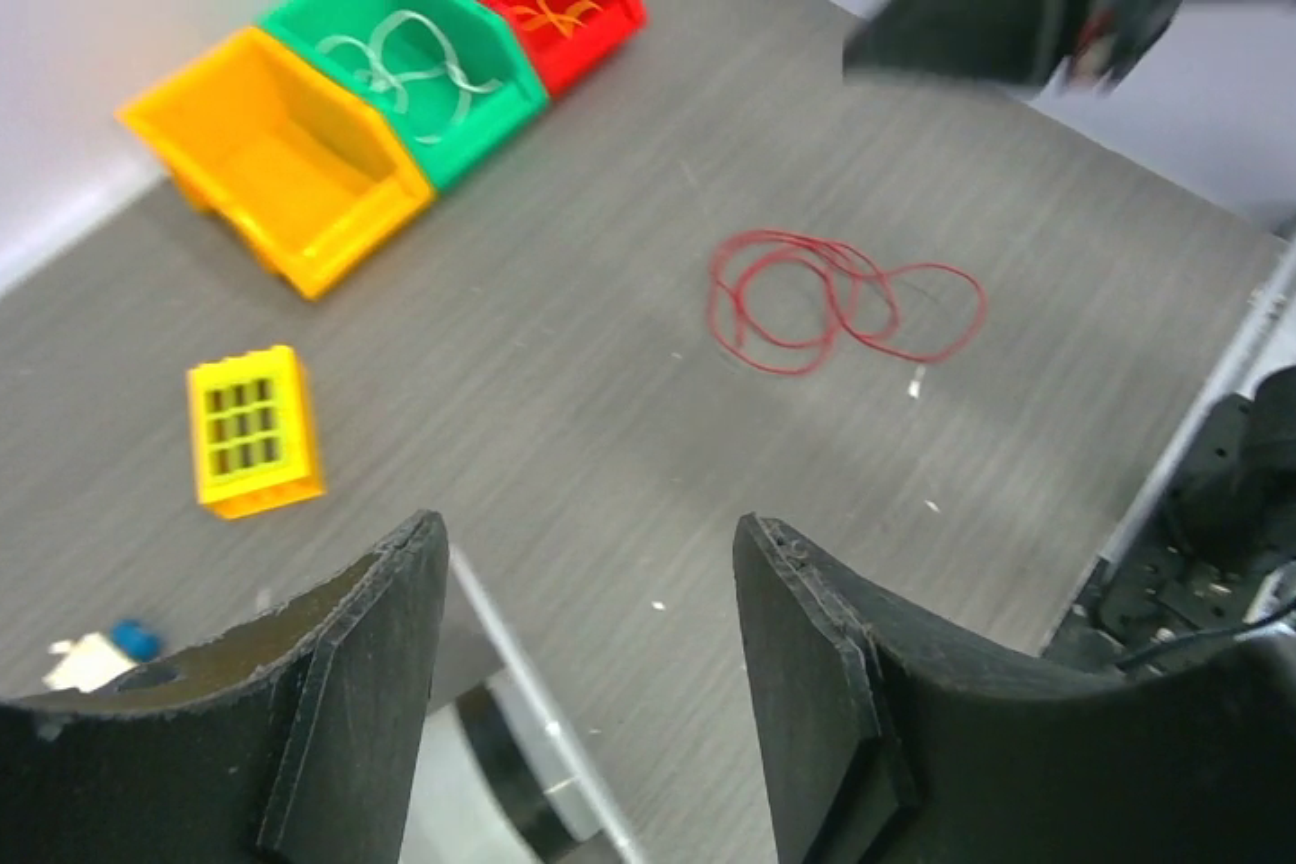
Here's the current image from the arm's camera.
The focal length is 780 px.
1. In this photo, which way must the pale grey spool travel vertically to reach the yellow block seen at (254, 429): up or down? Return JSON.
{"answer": "up"}
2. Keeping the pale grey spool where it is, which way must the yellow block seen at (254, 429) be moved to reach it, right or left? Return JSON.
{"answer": "right"}
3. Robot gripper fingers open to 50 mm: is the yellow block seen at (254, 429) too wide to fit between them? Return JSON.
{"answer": true}
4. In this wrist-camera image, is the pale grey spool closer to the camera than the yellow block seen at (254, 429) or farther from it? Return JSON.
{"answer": "closer"}
